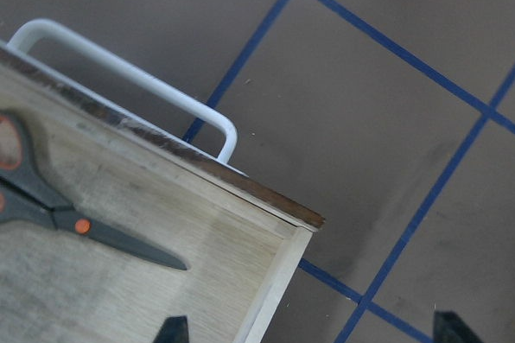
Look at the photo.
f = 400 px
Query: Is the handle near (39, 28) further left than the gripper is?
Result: yep
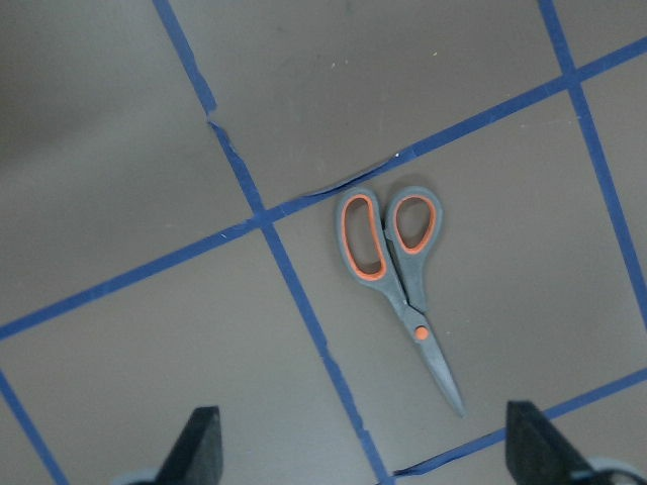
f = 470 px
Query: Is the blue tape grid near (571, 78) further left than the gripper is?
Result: nope
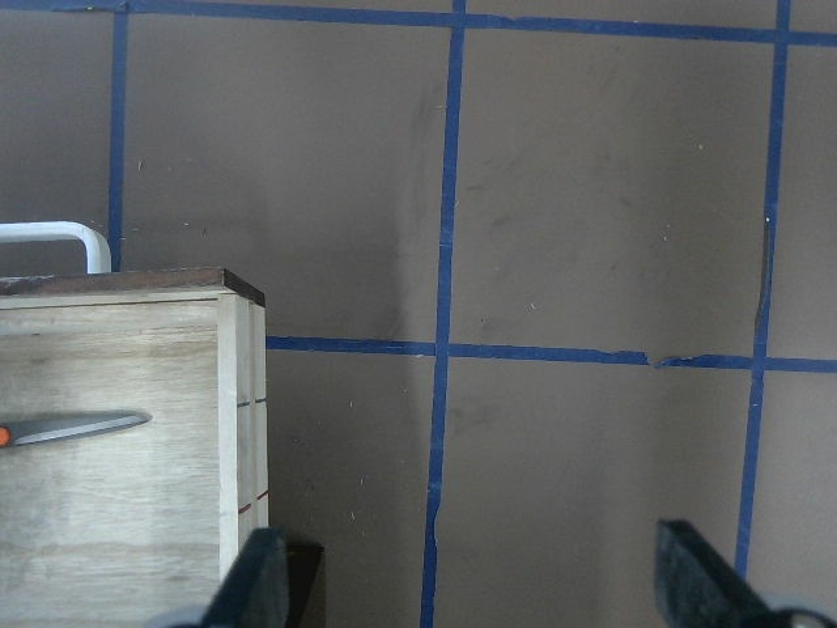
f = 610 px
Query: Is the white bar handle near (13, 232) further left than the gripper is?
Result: yep
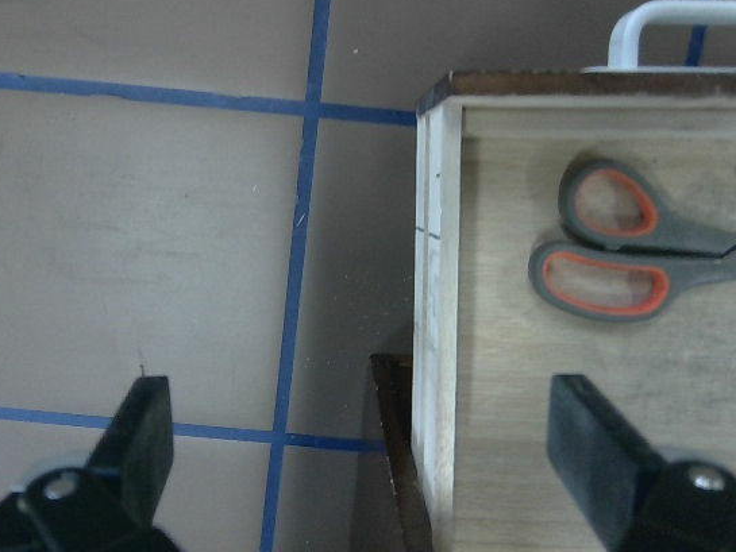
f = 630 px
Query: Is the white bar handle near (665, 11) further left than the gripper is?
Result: nope
